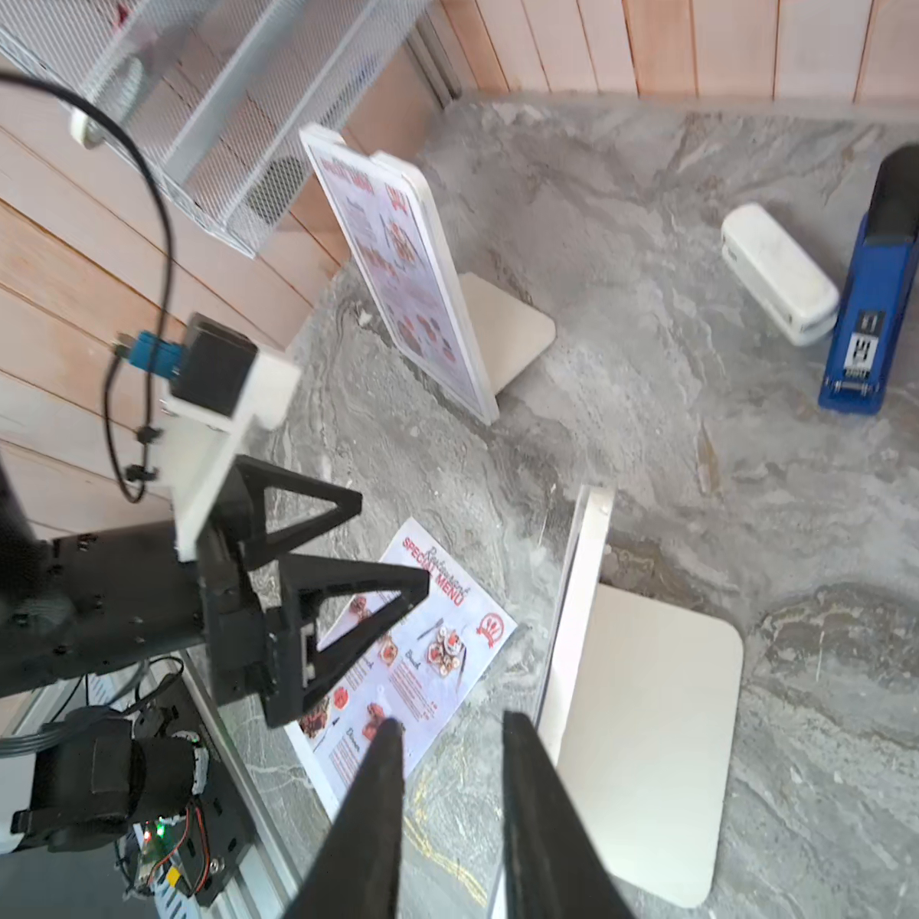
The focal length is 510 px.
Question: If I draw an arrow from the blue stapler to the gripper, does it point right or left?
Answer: left

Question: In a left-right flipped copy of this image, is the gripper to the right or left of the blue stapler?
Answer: right

